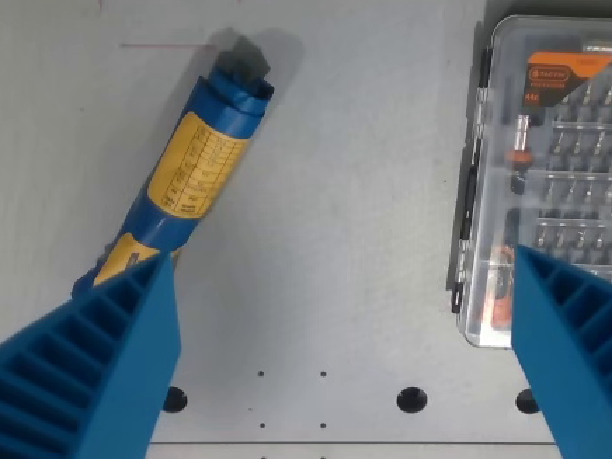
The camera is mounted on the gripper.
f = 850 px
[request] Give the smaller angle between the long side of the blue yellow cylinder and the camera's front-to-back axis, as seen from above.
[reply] 29°
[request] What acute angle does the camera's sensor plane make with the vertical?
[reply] 66°
